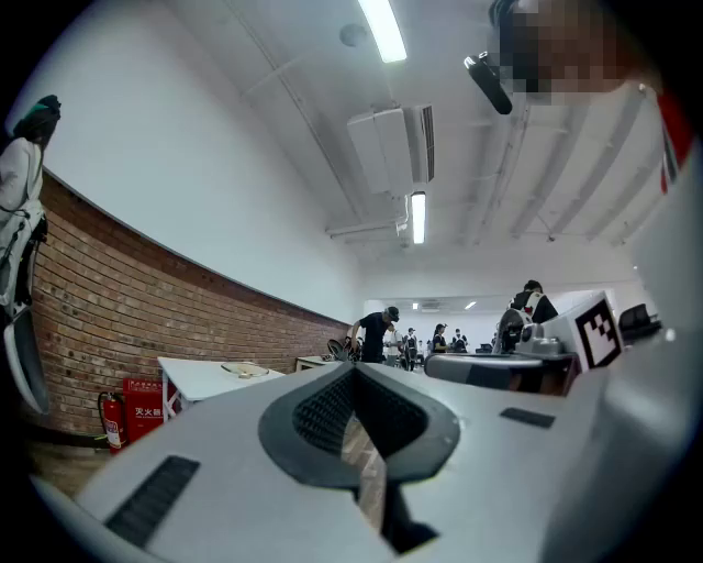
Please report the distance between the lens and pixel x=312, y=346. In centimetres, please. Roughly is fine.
approx. 251 centimetres
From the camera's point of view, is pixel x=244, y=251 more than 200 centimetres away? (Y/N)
N
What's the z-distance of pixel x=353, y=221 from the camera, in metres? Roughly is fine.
approx. 3.02 metres
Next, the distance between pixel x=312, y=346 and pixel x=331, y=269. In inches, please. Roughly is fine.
approx. 53 inches
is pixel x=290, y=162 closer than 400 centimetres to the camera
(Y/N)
Y
